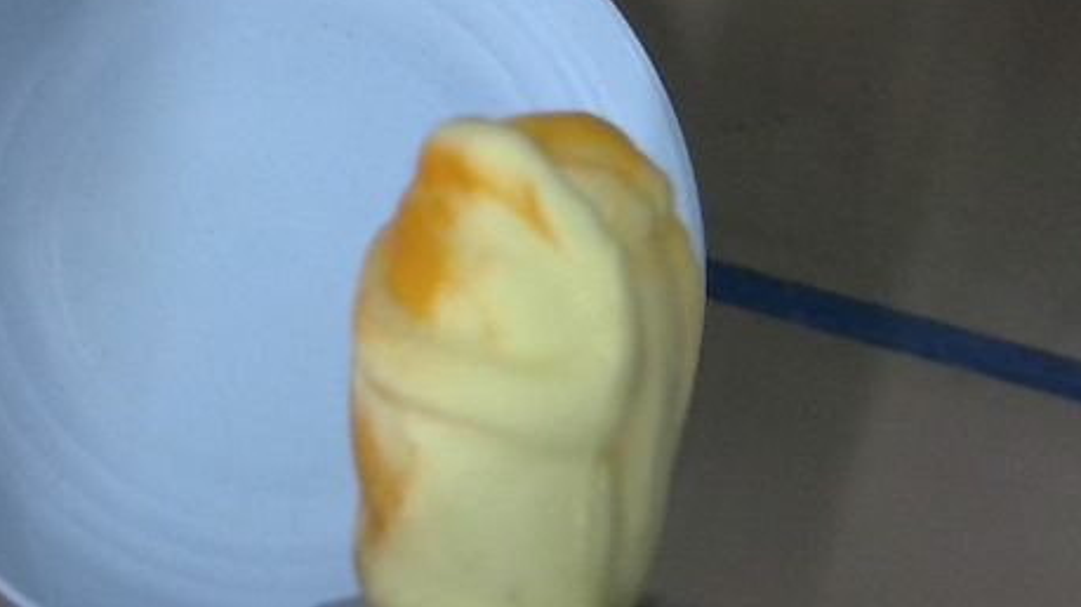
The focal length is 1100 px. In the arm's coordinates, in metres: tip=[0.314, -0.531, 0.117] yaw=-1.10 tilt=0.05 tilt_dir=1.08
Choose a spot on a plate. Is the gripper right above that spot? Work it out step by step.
Plate: at (144, 114)
Where the gripper would land: (488, 549)
Gap right in the image ~ -0.079 m
Gap up in the image ~ 0.061 m
Image right, in the arm's axes = (cos(yaw), sin(yaw)) = (cos(-1.10), sin(-1.10)) = (0.454, -0.891)
Image up, in the arm's axes = (-sin(yaw), cos(yaw)) = (0.891, 0.454)
Move = gap right * image right + gap up * image up = -0.079 * (0.454, -0.891) + 0.061 * (0.891, 0.454) = (0.018, 0.098) m
New position = tip + move = (0.314, -0.531) + (0.018, 0.098) = (0.332, -0.433) m
Length of the move = sqrt(0.018**2 + 0.098**2) = 0.100 m
Lined up (within 0.02 m)? 0.100 >= 0.02, so no
